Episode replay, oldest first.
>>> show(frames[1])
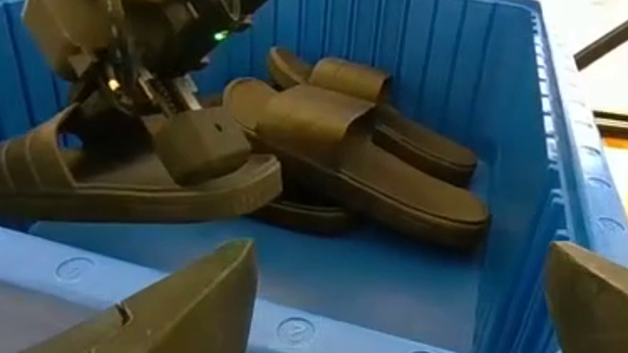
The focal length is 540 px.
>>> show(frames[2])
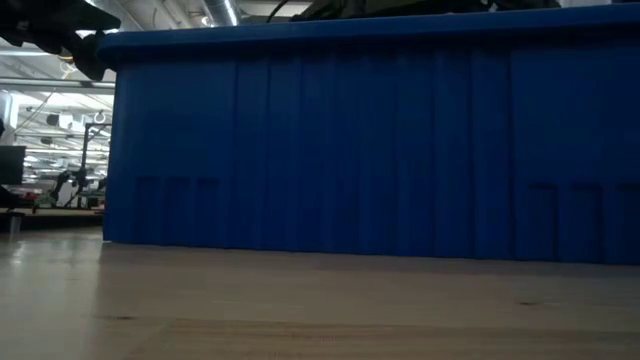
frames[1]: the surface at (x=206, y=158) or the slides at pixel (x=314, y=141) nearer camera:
The surface at (x=206, y=158).
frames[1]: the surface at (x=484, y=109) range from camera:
55.0 cm.
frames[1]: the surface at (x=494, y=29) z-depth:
52.8 cm.
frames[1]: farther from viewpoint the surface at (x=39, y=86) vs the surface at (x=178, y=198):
The surface at (x=39, y=86).
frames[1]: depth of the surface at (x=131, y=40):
28.5 cm.
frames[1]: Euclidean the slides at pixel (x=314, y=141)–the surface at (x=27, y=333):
31.4 cm.
